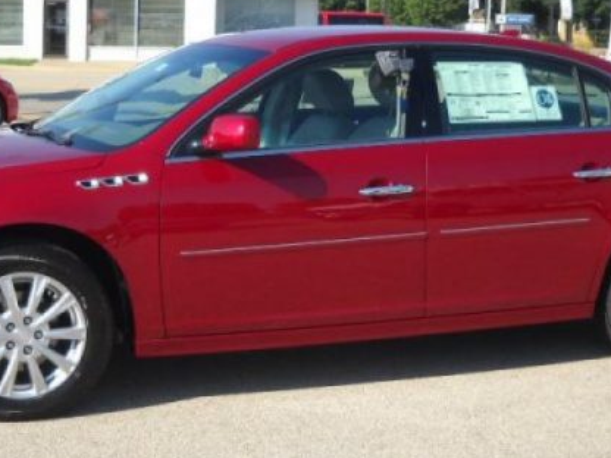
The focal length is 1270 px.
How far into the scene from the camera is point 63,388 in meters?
5.14

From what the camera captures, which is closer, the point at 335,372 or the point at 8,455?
the point at 8,455

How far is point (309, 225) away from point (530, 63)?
1.49 m

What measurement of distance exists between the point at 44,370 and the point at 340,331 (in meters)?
1.28

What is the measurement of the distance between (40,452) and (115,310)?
749 mm

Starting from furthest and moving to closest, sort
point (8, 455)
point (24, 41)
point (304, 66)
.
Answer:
point (24, 41) → point (304, 66) → point (8, 455)

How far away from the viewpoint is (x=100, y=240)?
16.8ft

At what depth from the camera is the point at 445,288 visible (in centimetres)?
572

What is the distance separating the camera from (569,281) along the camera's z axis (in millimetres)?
5992

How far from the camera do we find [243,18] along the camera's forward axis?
48.3m

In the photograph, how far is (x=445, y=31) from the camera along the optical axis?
6091mm

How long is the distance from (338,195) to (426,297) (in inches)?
25.2

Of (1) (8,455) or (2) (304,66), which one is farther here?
(2) (304,66)

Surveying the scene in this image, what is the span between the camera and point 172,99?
18.5 feet

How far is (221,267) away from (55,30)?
4117cm

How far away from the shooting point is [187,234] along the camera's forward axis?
524 centimetres

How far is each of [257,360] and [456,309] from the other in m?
1.03

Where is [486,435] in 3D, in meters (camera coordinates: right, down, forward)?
(0.72, 0.82, 5.16)

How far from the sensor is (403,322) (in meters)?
5.69

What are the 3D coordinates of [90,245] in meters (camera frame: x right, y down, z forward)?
(-0.88, 0.07, 5.20)

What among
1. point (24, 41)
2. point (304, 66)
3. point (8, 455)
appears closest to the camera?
point (8, 455)

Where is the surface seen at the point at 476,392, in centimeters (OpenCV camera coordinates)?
(76, 73, 573)

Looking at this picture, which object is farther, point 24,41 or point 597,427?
point 24,41
